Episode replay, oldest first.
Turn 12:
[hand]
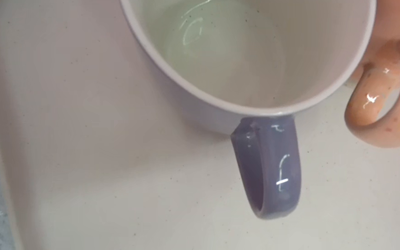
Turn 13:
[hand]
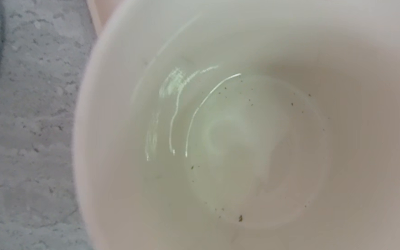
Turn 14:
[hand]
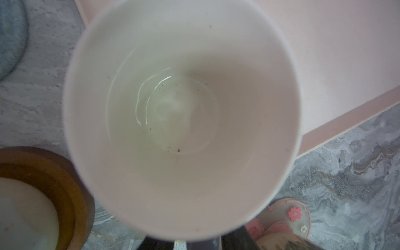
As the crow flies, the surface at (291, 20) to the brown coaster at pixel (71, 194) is 10 inches.
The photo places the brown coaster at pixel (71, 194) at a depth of 4 inches.
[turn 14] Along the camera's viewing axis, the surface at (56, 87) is 5 inches out.
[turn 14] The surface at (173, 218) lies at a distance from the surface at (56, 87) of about 6 inches.
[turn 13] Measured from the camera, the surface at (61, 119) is 6 inches away.
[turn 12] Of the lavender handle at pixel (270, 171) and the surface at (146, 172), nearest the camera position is the lavender handle at pixel (270, 171).
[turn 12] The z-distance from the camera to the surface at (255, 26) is 7 inches.
